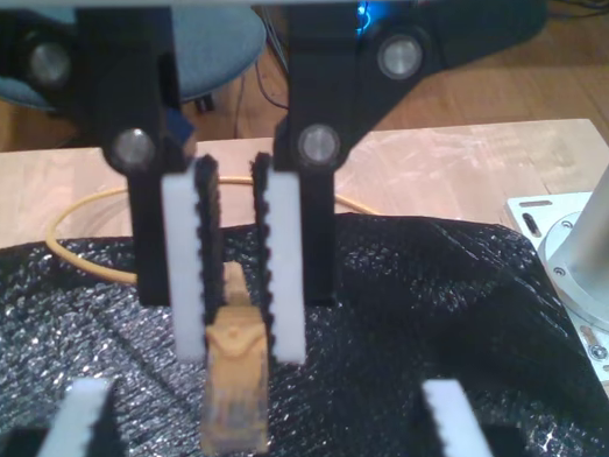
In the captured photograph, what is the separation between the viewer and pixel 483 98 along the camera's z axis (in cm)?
197.9

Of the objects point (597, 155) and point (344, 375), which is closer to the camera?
point (344, 375)

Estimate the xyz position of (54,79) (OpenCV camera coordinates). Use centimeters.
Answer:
(-3.9, -2.3, 11.1)

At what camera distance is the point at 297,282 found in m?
0.128

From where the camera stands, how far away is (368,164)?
2.106 ft

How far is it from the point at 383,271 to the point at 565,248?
0.177 m

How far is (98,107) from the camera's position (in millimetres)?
113

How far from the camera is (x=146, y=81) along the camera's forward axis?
11.1 centimetres

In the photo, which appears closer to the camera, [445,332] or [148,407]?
[148,407]

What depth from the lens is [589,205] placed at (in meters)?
0.528

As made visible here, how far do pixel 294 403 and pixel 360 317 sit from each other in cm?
7.2

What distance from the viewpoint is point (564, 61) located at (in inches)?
83.52

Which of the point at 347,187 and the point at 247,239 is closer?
the point at 247,239

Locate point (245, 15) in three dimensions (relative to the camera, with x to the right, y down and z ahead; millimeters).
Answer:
(-102, -365, 1221)

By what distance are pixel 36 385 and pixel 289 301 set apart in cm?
30.3

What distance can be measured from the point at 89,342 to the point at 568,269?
1.167 feet

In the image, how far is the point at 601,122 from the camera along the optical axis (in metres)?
1.950
